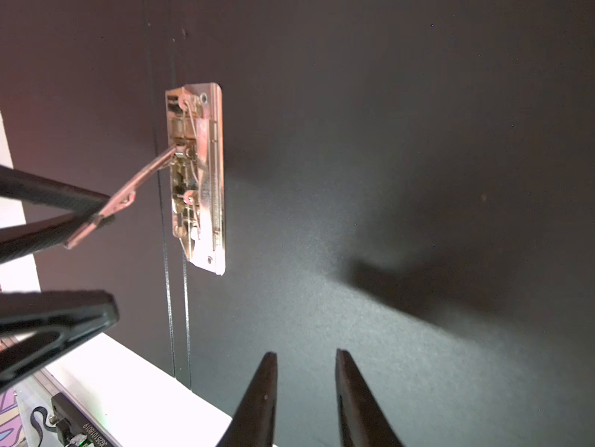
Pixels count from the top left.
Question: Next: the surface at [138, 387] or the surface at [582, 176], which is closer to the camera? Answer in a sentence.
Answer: In the comparison between the surface at [138, 387] and the surface at [582, 176], the closer to the camera is the surface at [582, 176].

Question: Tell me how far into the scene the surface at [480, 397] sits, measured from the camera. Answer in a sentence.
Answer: Seen from the camera, the surface at [480, 397] lies at a depth of 0.101 metres.

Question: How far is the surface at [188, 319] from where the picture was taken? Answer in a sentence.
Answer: Along the camera's viewing axis, the surface at [188, 319] is 0.184 metres out.

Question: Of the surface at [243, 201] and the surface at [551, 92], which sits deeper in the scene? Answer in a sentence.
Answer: Measured from the camera, the farther of the surface at [243, 201] and the surface at [551, 92] is the surface at [243, 201].

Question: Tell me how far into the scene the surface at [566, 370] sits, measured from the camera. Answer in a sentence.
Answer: In camera coordinates, the surface at [566, 370] has a depth of 0.086 metres.

